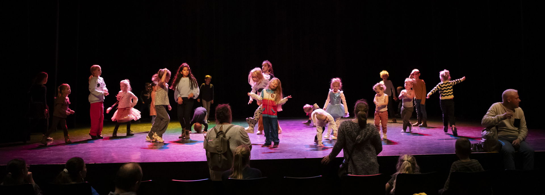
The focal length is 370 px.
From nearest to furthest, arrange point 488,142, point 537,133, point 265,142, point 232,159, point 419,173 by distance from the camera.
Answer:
point 419,173 → point 232,159 → point 488,142 → point 265,142 → point 537,133

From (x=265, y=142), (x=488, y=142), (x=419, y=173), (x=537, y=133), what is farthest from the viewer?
(x=537, y=133)

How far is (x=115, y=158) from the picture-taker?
487 centimetres

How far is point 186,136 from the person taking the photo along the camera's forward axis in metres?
6.72

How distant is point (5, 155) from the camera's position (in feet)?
17.4

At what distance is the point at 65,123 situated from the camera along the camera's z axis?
655 centimetres

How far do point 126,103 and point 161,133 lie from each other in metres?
1.21

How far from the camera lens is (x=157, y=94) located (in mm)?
6457

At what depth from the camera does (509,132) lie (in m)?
4.55

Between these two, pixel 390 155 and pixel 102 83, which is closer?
pixel 390 155

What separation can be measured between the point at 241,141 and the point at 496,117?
10.2 ft

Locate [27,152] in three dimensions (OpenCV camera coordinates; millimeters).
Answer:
(-3684, 832, 5527)

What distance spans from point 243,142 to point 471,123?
7400 mm

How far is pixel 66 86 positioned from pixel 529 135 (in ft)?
27.7

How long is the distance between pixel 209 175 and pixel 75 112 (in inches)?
267

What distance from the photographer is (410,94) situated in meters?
7.73

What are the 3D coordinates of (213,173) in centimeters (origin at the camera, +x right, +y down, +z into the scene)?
(-59, 76, 368)

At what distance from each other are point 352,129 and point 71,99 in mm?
8708

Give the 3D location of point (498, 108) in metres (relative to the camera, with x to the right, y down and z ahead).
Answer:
(2.82, 0.13, 4.59)

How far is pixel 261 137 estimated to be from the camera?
711 cm

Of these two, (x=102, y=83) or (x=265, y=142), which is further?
(x=102, y=83)

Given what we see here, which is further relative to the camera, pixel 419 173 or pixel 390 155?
pixel 390 155

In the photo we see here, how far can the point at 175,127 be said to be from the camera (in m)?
9.16
